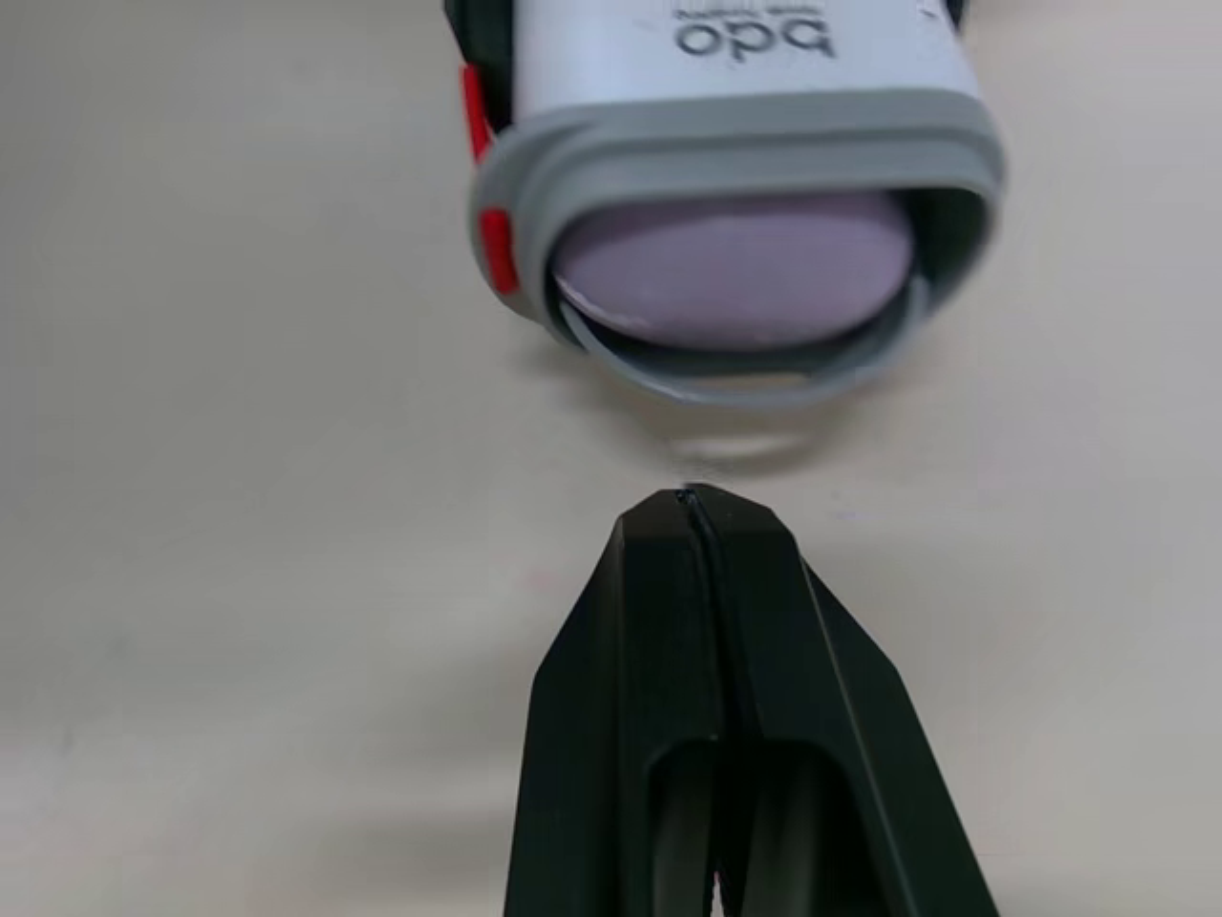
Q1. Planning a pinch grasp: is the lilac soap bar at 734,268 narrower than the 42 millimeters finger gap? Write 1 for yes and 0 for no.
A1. 1

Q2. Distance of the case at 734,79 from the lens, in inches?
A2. roughly 3.7 inches

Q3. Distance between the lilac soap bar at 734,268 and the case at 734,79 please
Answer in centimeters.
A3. roughly 2.3 centimeters

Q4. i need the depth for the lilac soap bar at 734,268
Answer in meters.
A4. roughly 0.098 meters

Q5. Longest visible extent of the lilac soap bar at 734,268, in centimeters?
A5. roughly 4.8 centimeters

